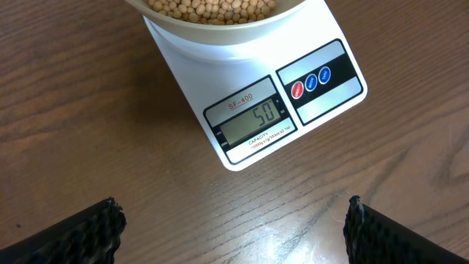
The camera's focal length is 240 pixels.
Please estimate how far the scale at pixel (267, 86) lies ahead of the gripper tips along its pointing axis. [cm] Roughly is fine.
about 14 cm
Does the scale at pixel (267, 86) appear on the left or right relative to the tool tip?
right
